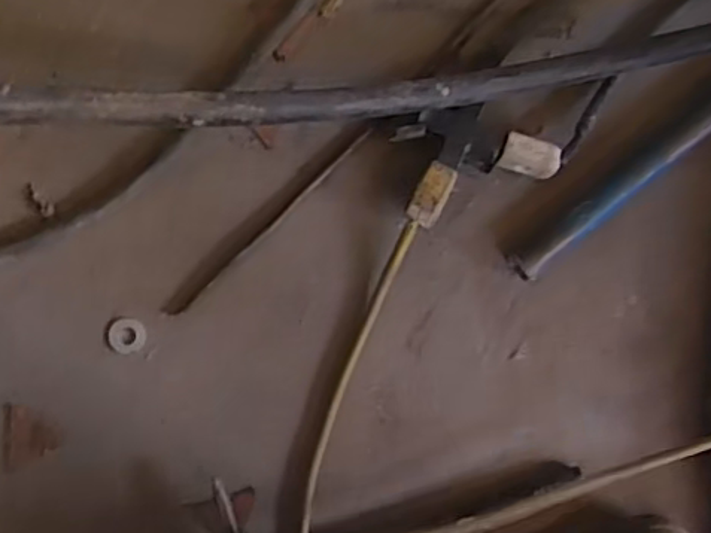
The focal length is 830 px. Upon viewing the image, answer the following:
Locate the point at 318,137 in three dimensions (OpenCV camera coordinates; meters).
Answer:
(-0.025, -0.088, 0.570)

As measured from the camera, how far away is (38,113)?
39.3cm

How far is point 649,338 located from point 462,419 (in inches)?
5.90

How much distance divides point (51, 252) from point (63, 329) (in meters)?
0.051

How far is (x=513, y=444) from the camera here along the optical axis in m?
0.581

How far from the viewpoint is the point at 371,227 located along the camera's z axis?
0.566m

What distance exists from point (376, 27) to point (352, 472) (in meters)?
0.307

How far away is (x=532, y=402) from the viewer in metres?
0.587

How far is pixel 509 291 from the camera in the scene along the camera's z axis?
1.919 ft

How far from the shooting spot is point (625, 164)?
0.595m

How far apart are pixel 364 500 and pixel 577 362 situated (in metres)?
0.180

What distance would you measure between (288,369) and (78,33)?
265 mm

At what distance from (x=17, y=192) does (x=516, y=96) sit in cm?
33.7

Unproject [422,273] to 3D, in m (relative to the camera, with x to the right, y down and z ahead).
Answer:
(0.047, 0.005, 0.574)

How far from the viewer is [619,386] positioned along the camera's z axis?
587 millimetres

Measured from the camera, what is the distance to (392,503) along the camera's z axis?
56.5cm

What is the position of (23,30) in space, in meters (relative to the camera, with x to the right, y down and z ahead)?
(-0.218, -0.155, 0.558)

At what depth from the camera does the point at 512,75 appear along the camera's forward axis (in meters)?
0.548
